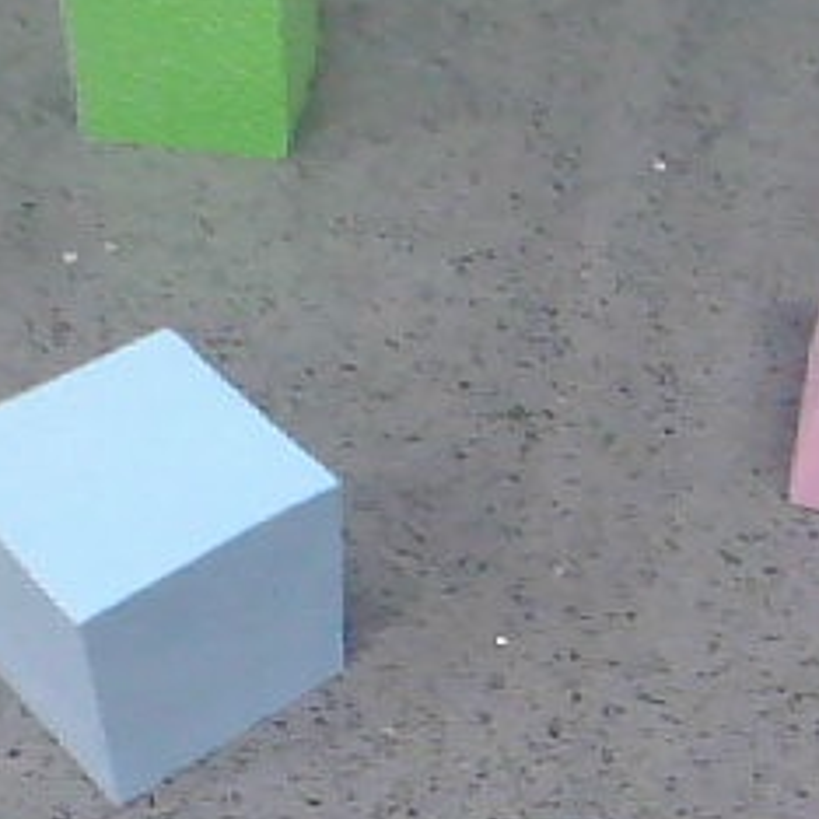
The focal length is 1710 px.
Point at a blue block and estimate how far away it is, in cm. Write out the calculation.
Pixel: (141, 537)
Endpoints: (45, 381), (253, 722)
Size in the image = √((253 - 45)² + (722 - 381)²) = 399 px
Physical size ≈ 8.2 cm
Depth = focal length · physical size / size in the image = 1710 · 8.2 / 399 = 35.1 cm
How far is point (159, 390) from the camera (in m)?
0.352
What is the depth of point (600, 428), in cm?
44.1
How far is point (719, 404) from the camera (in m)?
0.450
